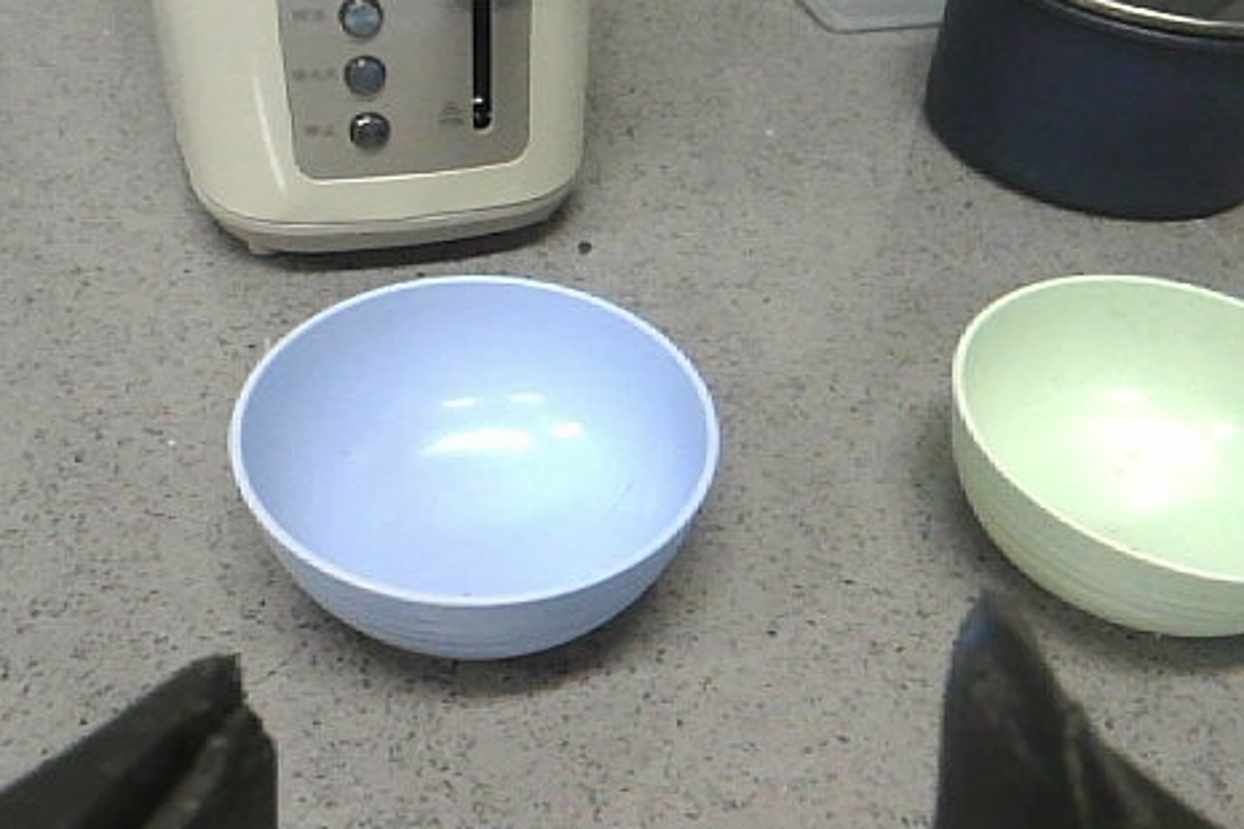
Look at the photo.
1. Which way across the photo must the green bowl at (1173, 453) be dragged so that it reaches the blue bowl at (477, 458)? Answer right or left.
left
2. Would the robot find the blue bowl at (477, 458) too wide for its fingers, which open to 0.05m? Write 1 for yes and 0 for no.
1
